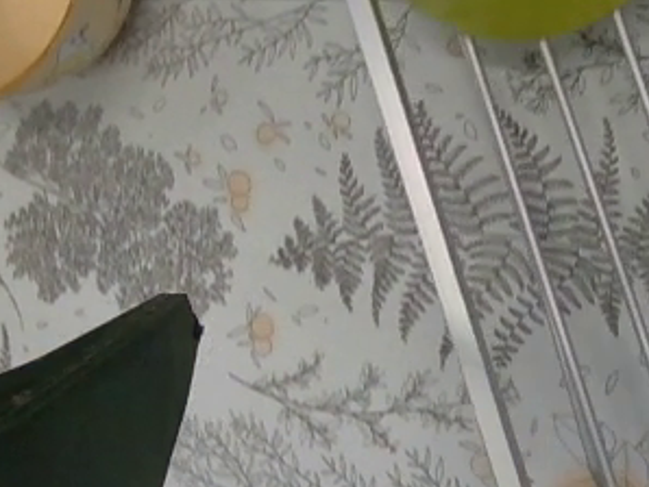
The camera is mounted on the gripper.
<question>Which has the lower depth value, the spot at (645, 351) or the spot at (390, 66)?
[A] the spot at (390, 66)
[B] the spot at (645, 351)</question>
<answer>[A] the spot at (390, 66)</answer>
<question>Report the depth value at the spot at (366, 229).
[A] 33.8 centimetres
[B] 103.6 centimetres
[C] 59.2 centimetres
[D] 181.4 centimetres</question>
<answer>[A] 33.8 centimetres</answer>
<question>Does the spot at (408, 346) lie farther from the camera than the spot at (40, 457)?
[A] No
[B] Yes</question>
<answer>[B] Yes</answer>
